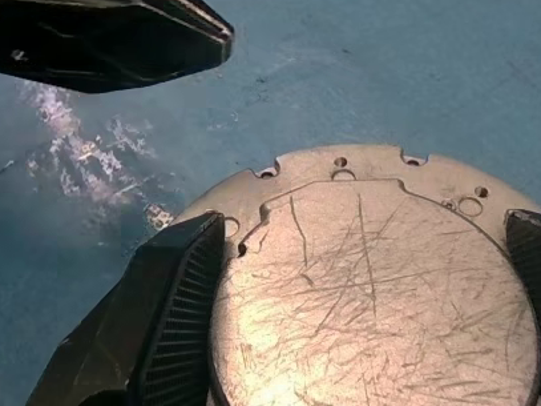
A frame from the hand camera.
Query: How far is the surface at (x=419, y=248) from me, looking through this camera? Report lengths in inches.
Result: 3.7 in
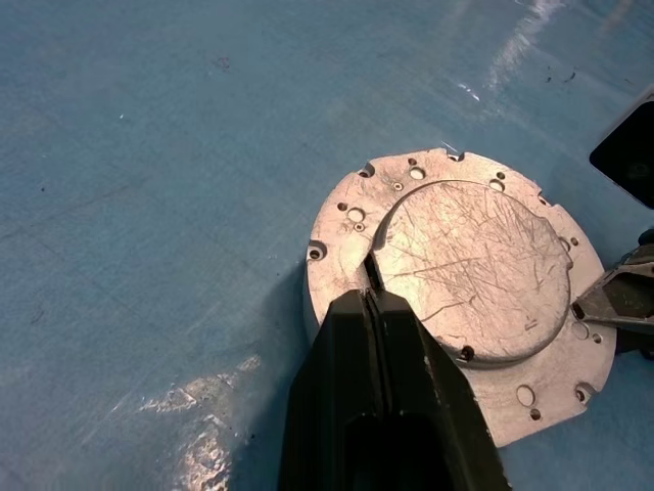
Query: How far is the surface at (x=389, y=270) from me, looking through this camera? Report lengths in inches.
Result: 4.2 in
